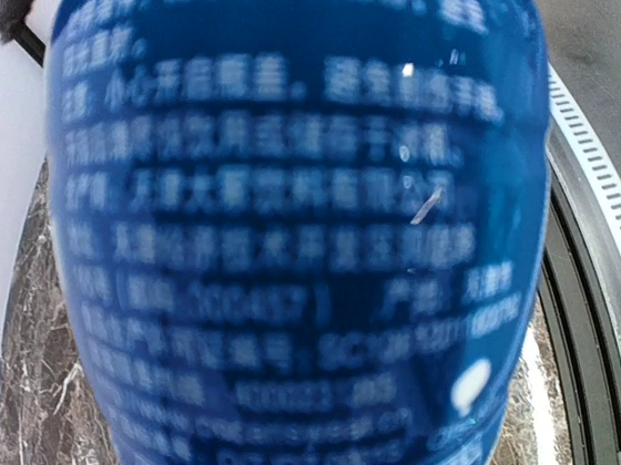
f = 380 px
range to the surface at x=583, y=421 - 21 centimetres
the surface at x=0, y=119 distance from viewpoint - 54 centimetres
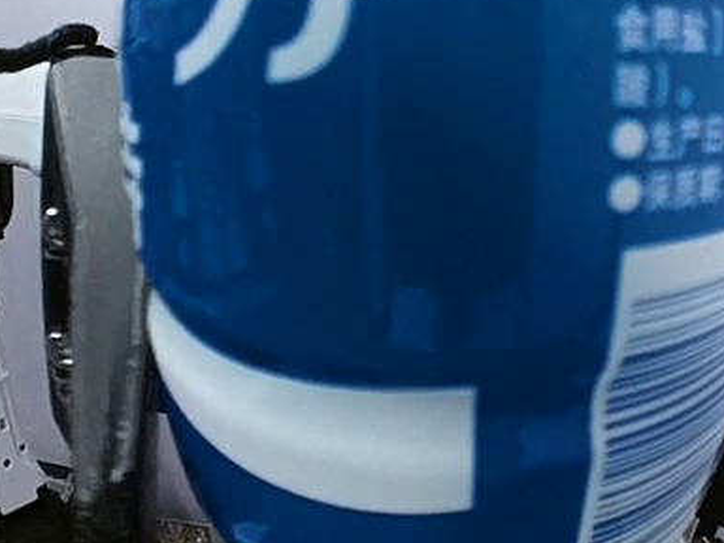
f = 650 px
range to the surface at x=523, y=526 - 6 centimetres
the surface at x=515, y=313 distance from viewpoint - 5 centimetres
